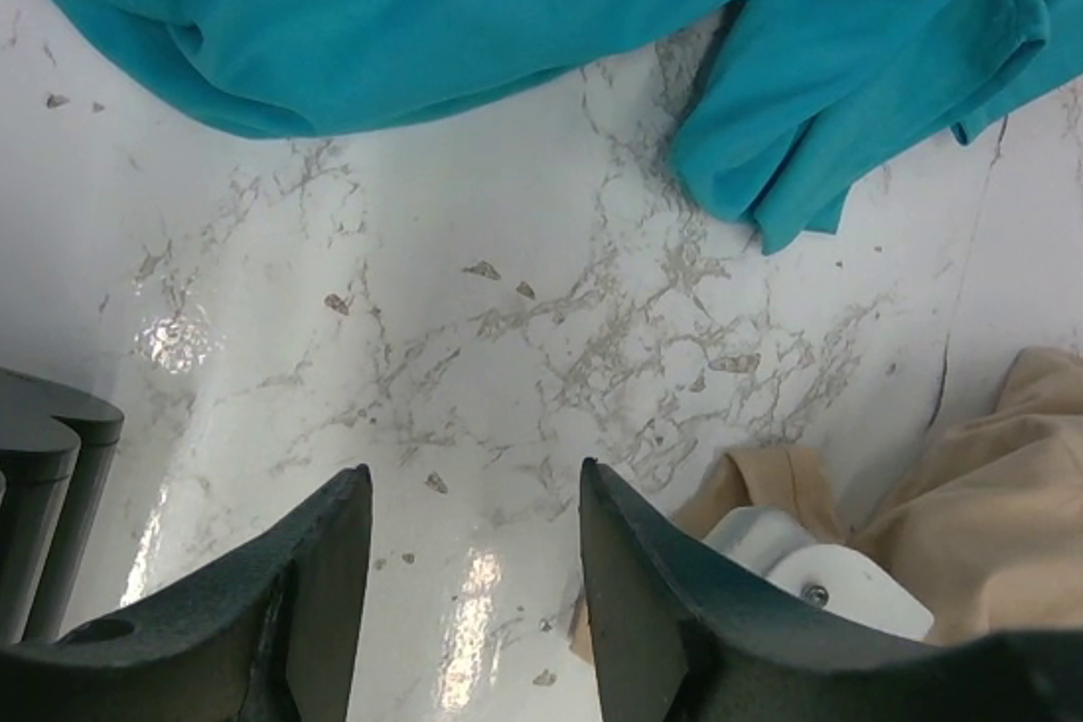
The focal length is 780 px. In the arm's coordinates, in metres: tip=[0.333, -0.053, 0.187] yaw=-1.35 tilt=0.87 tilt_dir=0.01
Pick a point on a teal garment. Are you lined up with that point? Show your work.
Teal garment: at (269, 20)
Spot straight below the gripper: (376, 419)
Gap right in the picture ≈ -0.040 m
Gap up in the picture ≈ 0.138 m
Picture right, in the arm's axes = (cos(yaw), sin(yaw)) = (cos(-1.35), sin(-1.35)) = (0.219, -0.976)
Picture up, in the arm's axes = (-sin(yaw), cos(yaw)) = (0.976, 0.219)
Move = gap right × picture right + gap up × picture up = -0.040 × (0.219, -0.976) + 0.138 × (0.976, 0.219) = (0.126, 0.069) m
Target = tip + move = (0.333, -0.053) + (0.126, 0.069) = (0.459, 0.016) m
Length of the move = √(0.126² + 0.069²) = 0.144 m
Lined up (within 0.02 m)? 0.144 ≥ 0.02, so no
